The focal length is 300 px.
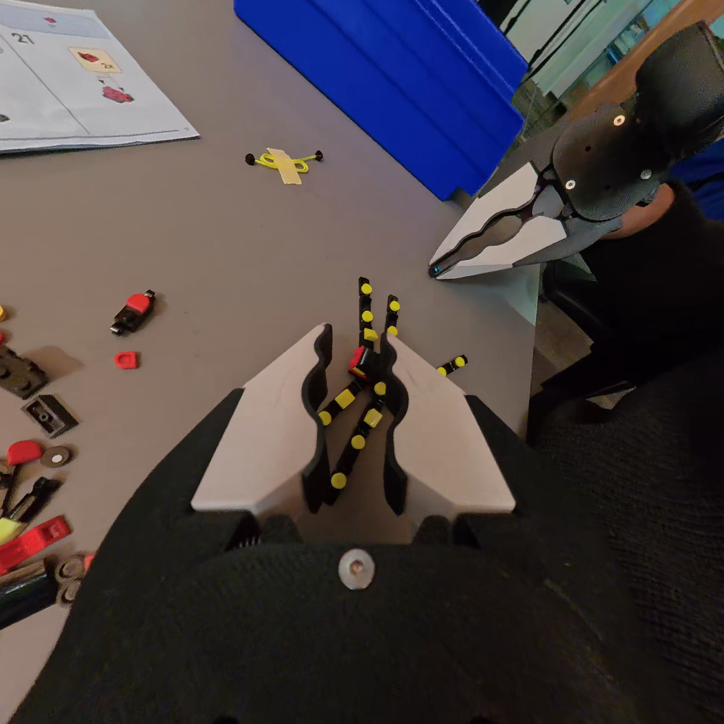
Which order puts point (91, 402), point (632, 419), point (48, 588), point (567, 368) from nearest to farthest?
point (48, 588)
point (91, 402)
point (632, 419)
point (567, 368)

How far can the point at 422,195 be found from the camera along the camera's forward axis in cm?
33.4

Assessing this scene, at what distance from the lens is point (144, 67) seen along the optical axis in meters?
0.21

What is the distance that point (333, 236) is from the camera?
0.24 meters

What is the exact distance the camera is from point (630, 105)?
200 millimetres

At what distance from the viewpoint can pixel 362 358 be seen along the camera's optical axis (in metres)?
0.18

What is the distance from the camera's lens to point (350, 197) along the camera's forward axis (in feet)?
0.89

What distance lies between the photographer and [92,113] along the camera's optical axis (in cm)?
17.4

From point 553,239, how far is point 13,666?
347mm

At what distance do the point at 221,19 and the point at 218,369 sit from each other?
333 millimetres

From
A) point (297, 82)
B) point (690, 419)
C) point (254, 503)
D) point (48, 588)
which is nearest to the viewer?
point (254, 503)

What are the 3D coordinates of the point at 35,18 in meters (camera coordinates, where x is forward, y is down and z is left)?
(0.178, -0.201, 0.192)

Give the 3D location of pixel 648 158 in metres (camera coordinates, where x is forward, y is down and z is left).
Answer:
(0.201, -0.134, -0.190)

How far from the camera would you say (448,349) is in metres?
0.26

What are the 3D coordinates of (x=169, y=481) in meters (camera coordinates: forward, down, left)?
(0.068, 0.027, 0.043)

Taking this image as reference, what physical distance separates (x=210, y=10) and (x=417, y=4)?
18.3 centimetres

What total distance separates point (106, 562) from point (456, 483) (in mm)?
69

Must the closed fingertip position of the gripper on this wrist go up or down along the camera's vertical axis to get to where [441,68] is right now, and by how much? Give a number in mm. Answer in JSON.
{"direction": "up", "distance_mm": 234}

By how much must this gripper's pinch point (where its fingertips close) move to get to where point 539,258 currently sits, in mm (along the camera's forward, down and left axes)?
(87, -67, -140)

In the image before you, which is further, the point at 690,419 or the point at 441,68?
the point at 441,68

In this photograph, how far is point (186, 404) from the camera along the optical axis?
14.6 centimetres

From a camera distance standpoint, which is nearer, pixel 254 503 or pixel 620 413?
pixel 254 503

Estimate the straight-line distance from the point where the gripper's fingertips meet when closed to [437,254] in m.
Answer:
0.16

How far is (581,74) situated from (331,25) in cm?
554.3

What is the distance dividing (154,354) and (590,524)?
0.17 metres

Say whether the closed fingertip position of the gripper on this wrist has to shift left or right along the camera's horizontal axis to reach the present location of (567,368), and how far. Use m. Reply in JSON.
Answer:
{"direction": "right", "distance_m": 0.284}

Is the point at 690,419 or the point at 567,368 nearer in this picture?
the point at 690,419
